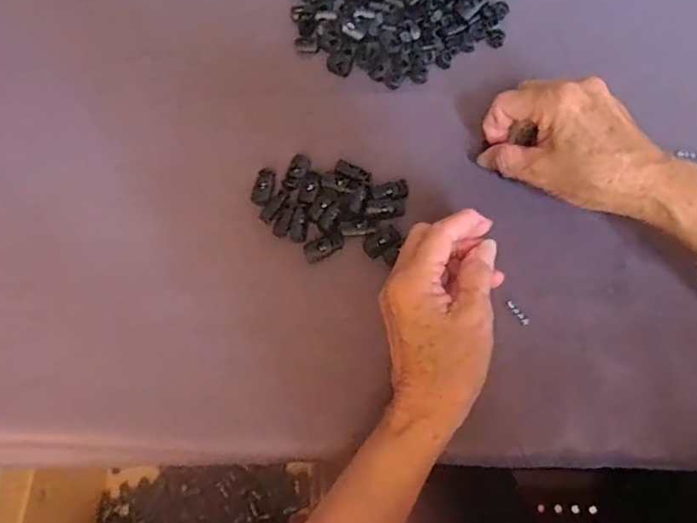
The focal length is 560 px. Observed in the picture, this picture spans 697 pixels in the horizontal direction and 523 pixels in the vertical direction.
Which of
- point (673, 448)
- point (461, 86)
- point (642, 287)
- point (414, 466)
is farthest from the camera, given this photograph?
point (461, 86)

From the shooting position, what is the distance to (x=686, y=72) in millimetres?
486

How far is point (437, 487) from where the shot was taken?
1.756 feet

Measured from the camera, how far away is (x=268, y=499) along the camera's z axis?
821mm

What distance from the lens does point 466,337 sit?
310 mm

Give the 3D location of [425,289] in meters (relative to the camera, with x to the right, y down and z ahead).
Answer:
(0.045, 0.016, 0.317)

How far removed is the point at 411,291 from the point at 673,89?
0.348 metres

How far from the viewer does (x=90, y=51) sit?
643 mm

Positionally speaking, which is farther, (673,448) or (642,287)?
(642,287)

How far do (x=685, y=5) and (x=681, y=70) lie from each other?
0.061 meters

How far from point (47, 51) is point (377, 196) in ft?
1.468

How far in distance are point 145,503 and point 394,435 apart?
2.185 feet

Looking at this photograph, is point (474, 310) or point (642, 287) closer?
point (474, 310)

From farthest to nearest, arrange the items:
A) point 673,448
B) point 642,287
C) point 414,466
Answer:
point 642,287 > point 673,448 > point 414,466

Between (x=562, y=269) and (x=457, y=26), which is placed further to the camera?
(x=457, y=26)

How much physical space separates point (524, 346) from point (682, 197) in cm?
13.2

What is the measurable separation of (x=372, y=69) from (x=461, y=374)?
27.8cm

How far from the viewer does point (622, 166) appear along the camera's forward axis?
0.333m

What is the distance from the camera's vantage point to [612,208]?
0.346 meters

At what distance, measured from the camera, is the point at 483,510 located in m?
0.527

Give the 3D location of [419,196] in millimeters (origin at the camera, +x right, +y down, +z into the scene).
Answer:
(54, -49, 417)

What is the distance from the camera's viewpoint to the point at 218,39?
2.232 feet

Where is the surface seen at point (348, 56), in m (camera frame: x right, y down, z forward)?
(0.000, -0.173, 0.472)
